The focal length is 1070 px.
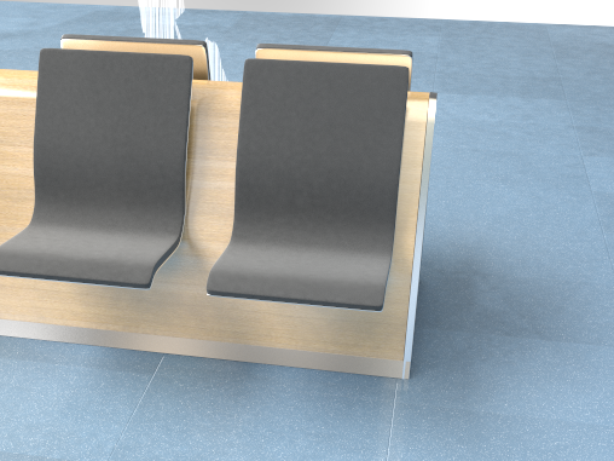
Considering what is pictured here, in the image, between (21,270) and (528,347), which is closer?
(21,270)

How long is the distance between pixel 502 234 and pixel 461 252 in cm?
27

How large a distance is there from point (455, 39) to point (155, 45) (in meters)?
4.47

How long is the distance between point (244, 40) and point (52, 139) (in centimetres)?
428

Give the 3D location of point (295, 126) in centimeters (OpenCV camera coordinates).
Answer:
(-4, -31, 326)

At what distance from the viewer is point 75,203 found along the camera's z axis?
337 centimetres

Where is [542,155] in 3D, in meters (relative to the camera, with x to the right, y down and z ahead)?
(1.12, -0.35, 5.35)

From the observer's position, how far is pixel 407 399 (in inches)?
126

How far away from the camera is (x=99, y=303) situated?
3.42 metres

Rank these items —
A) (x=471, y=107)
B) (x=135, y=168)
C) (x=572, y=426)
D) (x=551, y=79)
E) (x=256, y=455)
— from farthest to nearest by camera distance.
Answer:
(x=551, y=79) → (x=471, y=107) → (x=135, y=168) → (x=572, y=426) → (x=256, y=455)

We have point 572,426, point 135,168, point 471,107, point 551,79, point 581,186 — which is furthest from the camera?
point 551,79

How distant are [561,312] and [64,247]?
68.1 inches

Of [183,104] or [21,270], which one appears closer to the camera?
[21,270]

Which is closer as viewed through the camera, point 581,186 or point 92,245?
point 92,245

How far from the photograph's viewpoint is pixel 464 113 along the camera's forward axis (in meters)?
5.98

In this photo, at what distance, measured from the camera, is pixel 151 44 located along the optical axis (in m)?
3.48

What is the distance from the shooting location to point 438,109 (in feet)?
19.8

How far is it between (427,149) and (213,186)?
662 millimetres

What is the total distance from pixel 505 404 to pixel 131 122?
1.41m

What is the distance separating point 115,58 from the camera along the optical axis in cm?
332

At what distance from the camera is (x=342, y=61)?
11.3 ft

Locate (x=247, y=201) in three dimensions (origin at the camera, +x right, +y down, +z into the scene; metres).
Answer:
(-0.18, -0.09, 3.30)

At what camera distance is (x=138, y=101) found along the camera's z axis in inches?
130
